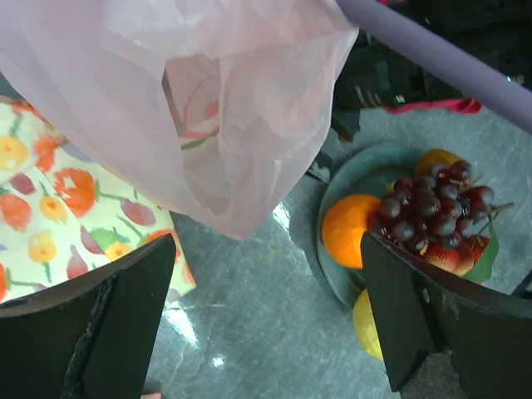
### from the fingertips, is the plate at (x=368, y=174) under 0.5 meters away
Yes

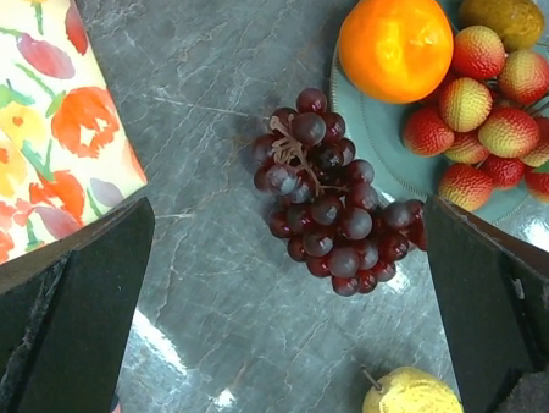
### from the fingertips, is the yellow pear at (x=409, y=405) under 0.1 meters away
No

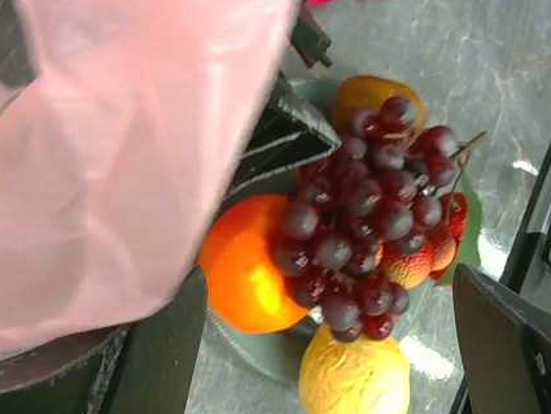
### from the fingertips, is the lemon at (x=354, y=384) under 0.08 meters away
No

